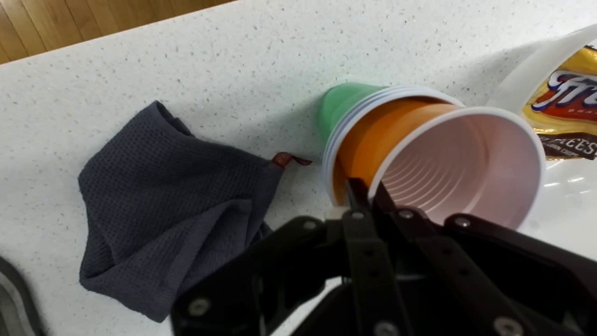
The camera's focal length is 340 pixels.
How far is the orange cup located at x=364, y=144 from where the picture was taken?
1. 350mm
2. 177mm
Answer: 2
How far is the spot at x=390, y=128 from where the picture was taken?
1. 166mm
2. 103mm
Answer: 1
How far is the spot at x=563, y=160 from where the picture was taken?
1. 127mm
2. 206mm
3. 79mm
4. 335mm
Answer: 4
How far is the spot at x=518, y=37 from where the picture was taken?
1. 619mm
2. 430mm
3. 207mm
4. 298mm
Answer: 4
